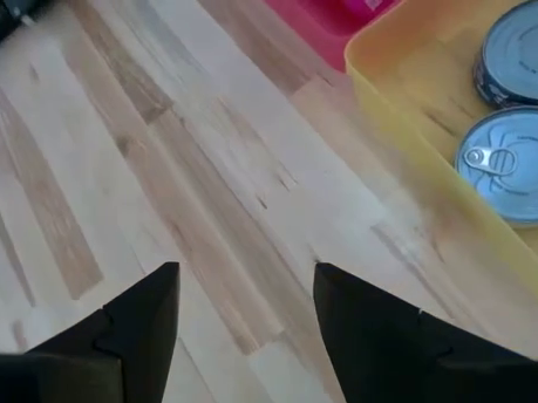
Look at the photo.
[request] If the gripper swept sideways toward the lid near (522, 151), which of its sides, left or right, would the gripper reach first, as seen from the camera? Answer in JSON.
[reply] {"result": "left"}
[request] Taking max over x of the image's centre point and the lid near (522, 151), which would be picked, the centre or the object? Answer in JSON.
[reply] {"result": "the object"}
